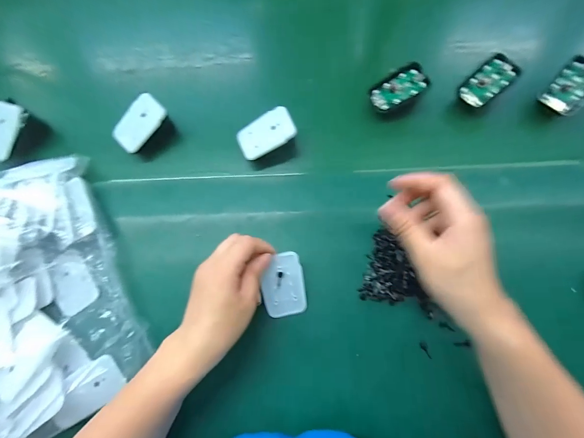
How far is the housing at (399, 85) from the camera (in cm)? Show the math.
Edge pixels: (372, 107), (425, 74)
Real size ~ 7.9 cm
Size in the image = sqrt((425 - 372)**2 + (107 - 74)**2) = 62 px
Focal length ~ 300 px
Distance from the camera = focal length * real size / size in the image = 300 * 7.9 / 62 = 38.2 cm
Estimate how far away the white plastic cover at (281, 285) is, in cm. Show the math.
Edge pixels: (283, 252), (283, 317)
Real size ~ 7.0 cm
Size in the image = 317 - 252 = 65 px
Distance from the camera = focal length * real size / size in the image = 300 * 7.0 / 65 = 32.3 cm
